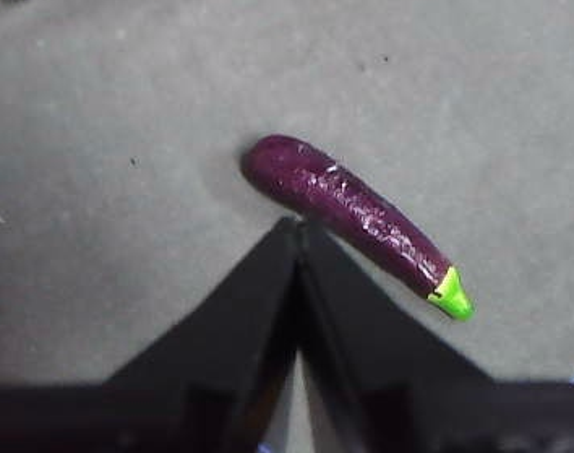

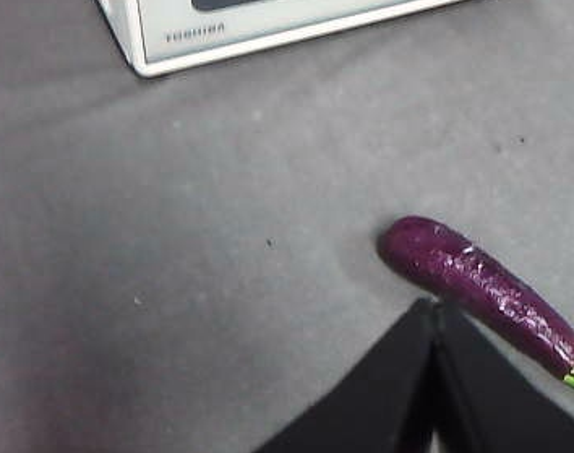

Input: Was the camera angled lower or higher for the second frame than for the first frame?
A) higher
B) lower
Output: A) higher
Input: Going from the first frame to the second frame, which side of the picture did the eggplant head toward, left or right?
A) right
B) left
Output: A) right
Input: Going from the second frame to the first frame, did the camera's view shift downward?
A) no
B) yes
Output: B) yes
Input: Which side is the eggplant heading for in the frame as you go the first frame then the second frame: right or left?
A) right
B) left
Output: A) right
